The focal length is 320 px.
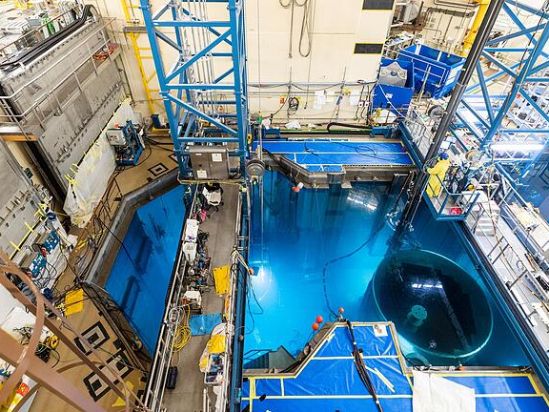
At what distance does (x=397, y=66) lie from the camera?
15.3 m

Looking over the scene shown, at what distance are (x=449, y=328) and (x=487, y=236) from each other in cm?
244

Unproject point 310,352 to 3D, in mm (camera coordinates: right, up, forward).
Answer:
(694, -2863, 6350)

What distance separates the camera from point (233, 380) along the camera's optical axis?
5.29 metres

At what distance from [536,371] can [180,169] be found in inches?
339

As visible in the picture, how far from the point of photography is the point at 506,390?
6.03 metres

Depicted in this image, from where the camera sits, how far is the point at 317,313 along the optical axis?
8.28 meters

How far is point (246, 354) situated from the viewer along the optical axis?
7.59 metres

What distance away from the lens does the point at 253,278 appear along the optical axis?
8999mm

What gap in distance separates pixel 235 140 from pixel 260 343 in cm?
498

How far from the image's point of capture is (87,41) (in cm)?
889

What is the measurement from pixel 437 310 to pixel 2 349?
8.20m

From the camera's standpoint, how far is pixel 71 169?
26.8ft

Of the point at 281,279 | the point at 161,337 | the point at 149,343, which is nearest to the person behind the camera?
the point at 161,337

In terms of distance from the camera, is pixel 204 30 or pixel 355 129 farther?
pixel 355 129

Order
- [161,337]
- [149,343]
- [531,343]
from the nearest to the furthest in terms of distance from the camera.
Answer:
1. [161,337]
2. [531,343]
3. [149,343]

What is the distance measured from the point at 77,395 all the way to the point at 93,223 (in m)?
7.32

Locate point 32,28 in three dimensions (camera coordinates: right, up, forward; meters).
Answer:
(-6.48, 4.76, 8.59)

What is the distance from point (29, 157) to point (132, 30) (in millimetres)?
5212

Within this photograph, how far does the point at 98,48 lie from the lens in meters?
9.34

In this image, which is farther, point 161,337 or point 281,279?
point 281,279

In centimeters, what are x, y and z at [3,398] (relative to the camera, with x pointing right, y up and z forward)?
(-121, -86, 143)

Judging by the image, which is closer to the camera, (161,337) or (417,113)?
(161,337)
